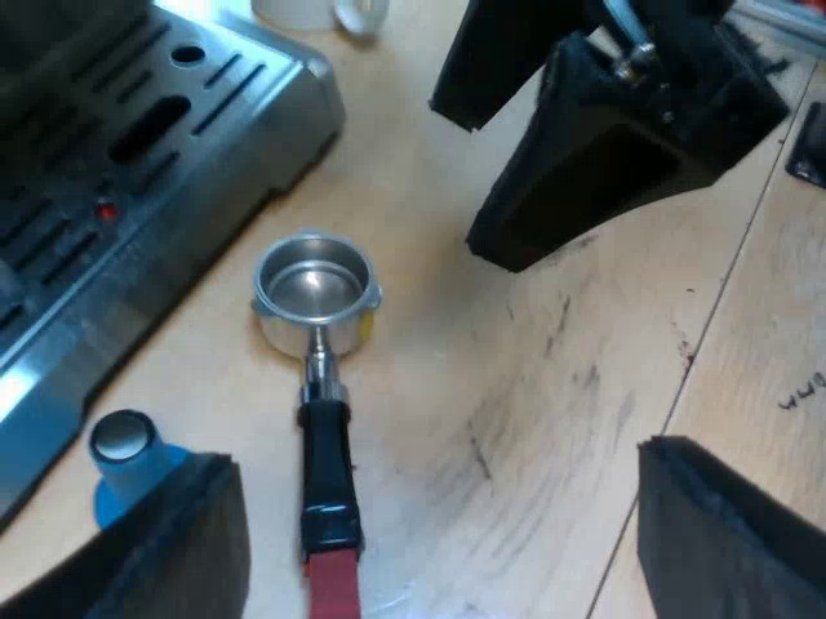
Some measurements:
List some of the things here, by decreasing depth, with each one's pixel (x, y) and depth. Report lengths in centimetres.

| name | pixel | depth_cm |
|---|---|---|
| silver espresso machine | [138, 139] | 40.7 |
| metal portafilter | [318, 295] | 40.6 |
| blue tamper | [130, 457] | 29.6 |

